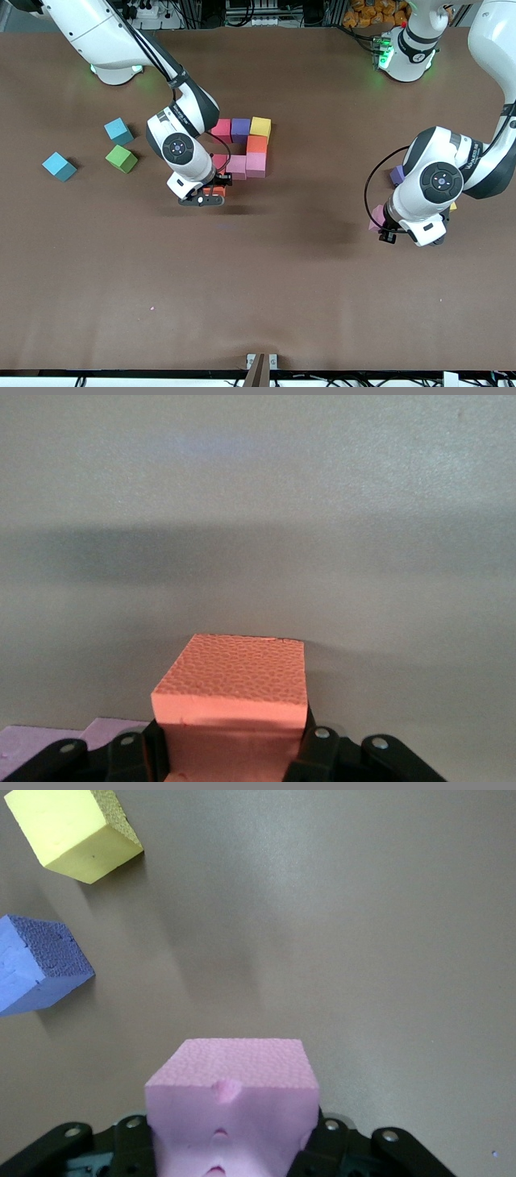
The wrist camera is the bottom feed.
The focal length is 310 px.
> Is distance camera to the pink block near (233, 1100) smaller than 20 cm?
yes
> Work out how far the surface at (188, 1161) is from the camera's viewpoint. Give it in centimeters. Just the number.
9.7
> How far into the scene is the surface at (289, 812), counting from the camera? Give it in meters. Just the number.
0.270
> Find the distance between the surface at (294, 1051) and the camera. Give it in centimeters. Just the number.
12.3
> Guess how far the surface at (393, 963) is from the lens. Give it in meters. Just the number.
0.276
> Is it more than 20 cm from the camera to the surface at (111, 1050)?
yes
